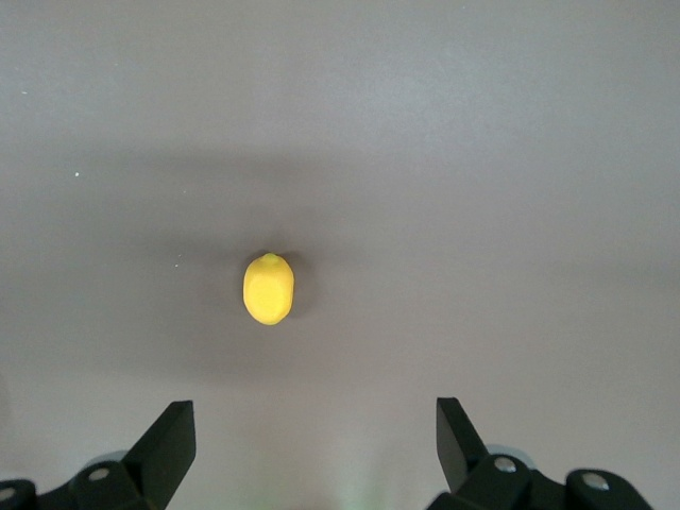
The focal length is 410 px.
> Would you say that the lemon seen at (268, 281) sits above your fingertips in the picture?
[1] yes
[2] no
[1] yes
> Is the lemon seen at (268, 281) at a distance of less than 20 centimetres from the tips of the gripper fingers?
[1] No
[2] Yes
[1] No
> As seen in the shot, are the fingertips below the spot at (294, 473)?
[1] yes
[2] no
[2] no
